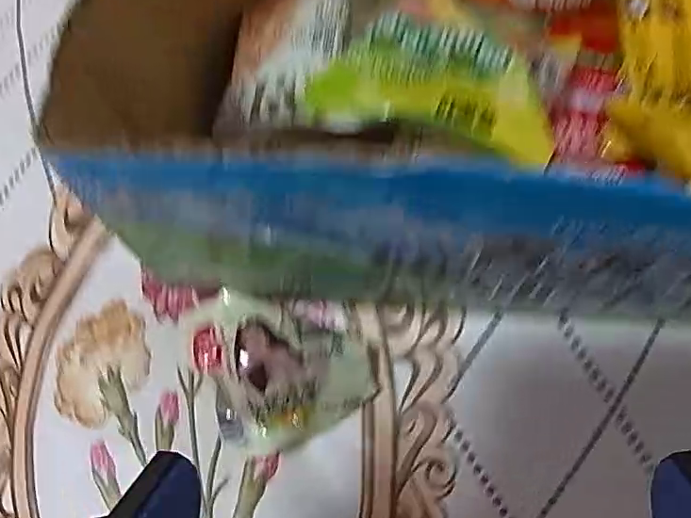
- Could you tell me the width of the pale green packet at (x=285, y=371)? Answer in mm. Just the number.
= 55
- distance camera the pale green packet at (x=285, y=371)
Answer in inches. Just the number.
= 7.8
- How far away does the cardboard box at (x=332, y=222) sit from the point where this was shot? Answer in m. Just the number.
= 0.140
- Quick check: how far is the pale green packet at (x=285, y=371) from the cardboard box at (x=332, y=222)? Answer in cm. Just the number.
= 7.8
